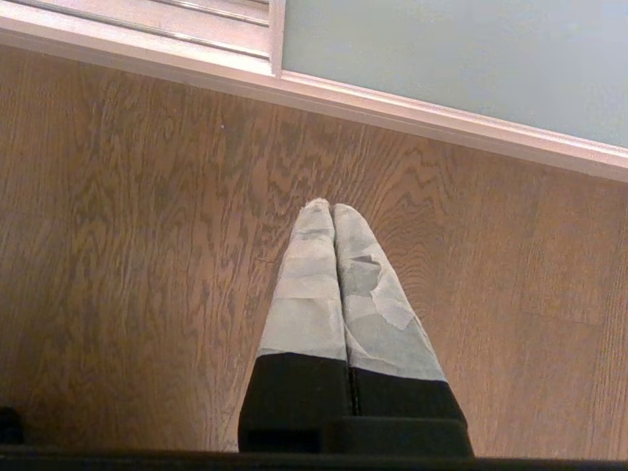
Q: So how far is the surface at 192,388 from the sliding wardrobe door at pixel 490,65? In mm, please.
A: roughly 557 millimetres
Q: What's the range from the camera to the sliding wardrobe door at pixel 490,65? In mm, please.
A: Roughly 415 millimetres from the viewpoint.
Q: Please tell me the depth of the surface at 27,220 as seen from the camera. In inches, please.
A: The depth is 22.7 inches.
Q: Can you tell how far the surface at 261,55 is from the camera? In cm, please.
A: The camera is 54.1 centimetres from the surface at 261,55.
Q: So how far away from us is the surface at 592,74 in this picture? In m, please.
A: Its depth is about 0.399 metres.
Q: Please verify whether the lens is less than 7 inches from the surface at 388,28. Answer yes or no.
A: no
